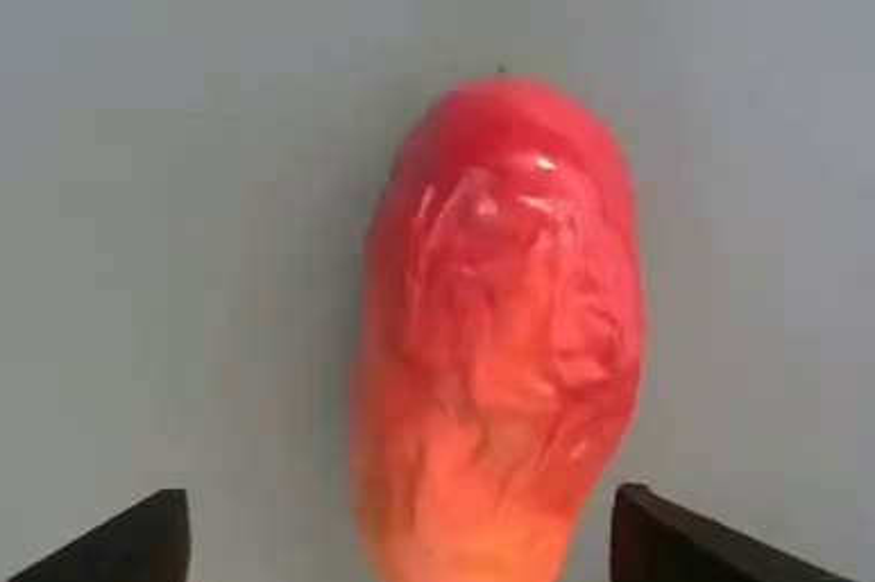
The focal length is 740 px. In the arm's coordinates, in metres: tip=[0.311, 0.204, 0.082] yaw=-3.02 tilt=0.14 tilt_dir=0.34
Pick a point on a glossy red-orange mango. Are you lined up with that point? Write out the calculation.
Glossy red-orange mango: at (497, 454)
Going straight down, the gripper lands at: (428, 421)
Offset right in the image ≈ 0.014 m
Offset up in the image ≈ -0.006 m
Image right, in the arm's axes = (cos(yaw), sin(yaw)) = (cos(-3.02), sin(-3.02)) = (-0.993, -0.121)
Image up, in the arm's axes = (-sin(yaw), cos(yaw)) = (0.121, -0.993)
Move = offset right * image right + offset up * image up = 0.014 * (-0.993, -0.121) + (-0.006) * (0.121, -0.993) = (-0.015, 0.004) m
New position = tip + move = (0.311, 0.204) + (-0.015, 0.004) = (0.296, 0.208) m
Distance to move = sqrt((-0.015)^2 + 0.004^2) = 0.016 m
Lined up (within 0.02 m)? 0.016 < 0.02, so yes
